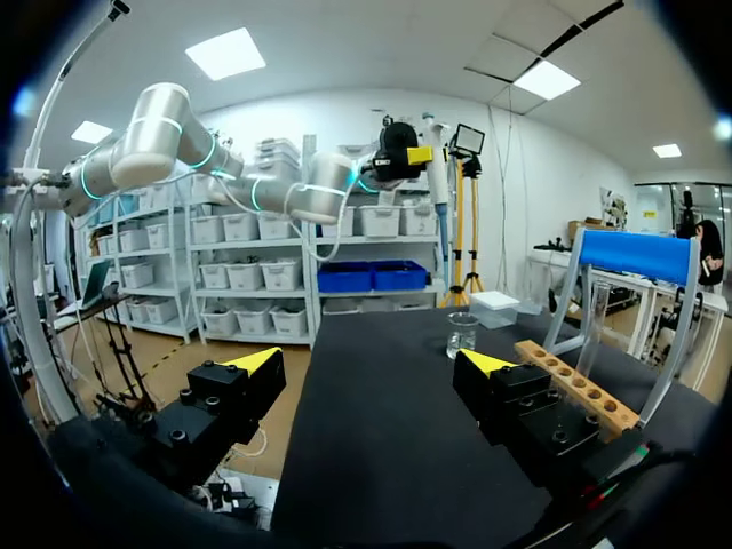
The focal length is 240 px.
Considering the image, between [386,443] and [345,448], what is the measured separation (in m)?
0.050

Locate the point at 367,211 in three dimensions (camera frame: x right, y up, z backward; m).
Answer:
(-0.022, 0.411, -1.746)

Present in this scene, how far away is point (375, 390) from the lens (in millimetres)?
360

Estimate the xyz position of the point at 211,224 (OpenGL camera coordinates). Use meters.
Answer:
(-1.374, 0.363, -1.729)

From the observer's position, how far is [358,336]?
0.576 m

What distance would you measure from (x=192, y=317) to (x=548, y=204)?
4.496 meters

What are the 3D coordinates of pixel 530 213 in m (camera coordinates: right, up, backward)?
(1.963, 0.660, -2.455)

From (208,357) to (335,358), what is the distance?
6.160ft

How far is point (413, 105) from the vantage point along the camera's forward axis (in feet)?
7.201

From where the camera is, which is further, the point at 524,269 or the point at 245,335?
the point at 524,269

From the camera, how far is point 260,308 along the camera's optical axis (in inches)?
84.39

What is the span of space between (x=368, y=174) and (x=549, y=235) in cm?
310.0

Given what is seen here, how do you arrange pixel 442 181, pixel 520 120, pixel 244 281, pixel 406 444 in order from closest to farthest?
pixel 406 444 → pixel 442 181 → pixel 244 281 → pixel 520 120

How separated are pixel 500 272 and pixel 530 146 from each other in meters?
1.729

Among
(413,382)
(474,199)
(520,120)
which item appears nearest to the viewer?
(413,382)

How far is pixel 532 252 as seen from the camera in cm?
216.5

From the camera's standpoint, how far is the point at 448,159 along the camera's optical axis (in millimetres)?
1797

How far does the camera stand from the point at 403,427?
0.271 meters

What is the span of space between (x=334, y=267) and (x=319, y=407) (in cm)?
196.1

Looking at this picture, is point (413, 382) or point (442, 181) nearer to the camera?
point (442, 181)

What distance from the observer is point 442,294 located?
2350mm

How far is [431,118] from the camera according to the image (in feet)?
1.004

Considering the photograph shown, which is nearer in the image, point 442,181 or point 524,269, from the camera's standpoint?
point 442,181
